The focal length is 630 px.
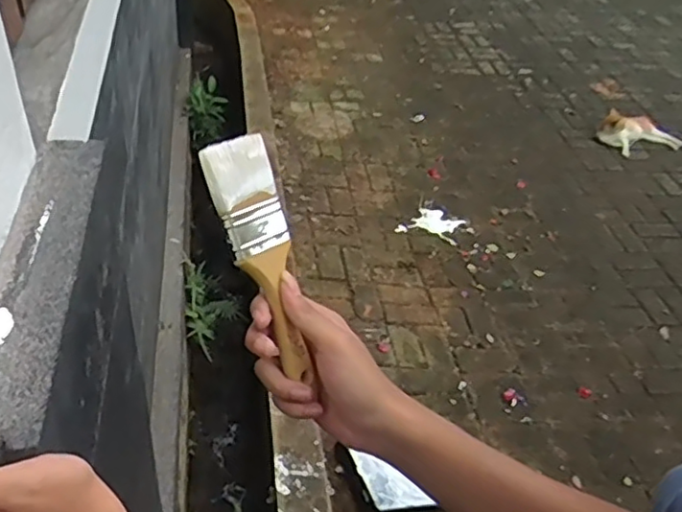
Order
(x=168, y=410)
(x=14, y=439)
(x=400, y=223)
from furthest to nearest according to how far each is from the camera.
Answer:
1. (x=400, y=223)
2. (x=168, y=410)
3. (x=14, y=439)

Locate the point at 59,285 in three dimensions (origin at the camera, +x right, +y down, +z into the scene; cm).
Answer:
(-19.4, 2.0, 41.5)

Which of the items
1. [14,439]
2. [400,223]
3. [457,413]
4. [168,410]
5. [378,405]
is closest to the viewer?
[14,439]

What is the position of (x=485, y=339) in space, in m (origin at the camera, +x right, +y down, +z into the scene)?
(0.524, 0.313, 2.423)

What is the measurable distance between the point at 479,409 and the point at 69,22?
1814 millimetres

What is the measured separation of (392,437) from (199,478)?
1938 millimetres

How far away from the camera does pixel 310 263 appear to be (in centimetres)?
256.4

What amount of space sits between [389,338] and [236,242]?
1966 millimetres

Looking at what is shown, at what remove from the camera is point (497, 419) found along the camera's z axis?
2.13 m

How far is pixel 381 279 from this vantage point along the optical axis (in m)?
2.62

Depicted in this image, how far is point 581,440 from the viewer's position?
2.06 meters

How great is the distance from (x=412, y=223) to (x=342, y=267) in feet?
1.67

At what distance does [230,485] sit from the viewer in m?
2.18

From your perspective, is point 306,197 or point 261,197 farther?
point 306,197

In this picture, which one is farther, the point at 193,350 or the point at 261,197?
the point at 193,350

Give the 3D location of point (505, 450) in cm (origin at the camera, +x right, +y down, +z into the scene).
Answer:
(50.1, 60.3, 203.3)

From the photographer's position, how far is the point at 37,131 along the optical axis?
545 mm

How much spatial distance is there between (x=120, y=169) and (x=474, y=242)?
189.5 centimetres

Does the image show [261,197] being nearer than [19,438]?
No

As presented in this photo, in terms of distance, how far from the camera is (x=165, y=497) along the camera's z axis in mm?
1572

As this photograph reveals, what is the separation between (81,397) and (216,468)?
6.161ft

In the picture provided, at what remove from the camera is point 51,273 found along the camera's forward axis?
421 millimetres

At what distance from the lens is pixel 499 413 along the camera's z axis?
2.15m
